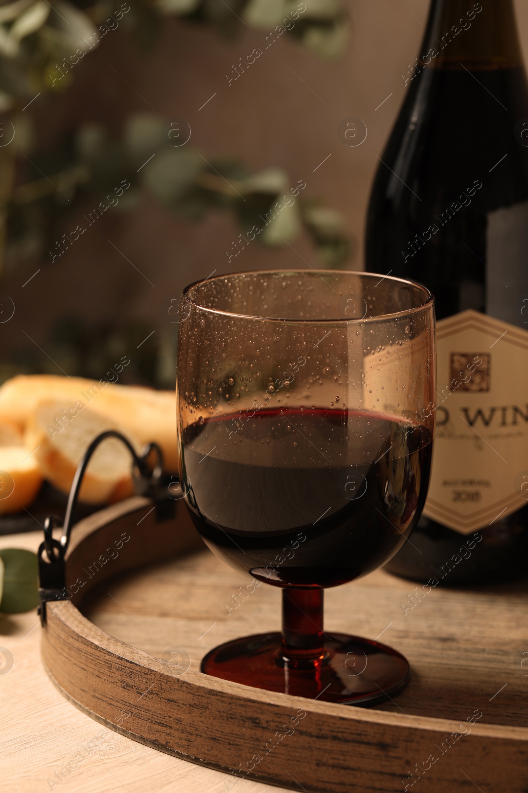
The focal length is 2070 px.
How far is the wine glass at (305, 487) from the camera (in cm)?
63.2
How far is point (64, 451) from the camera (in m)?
0.828
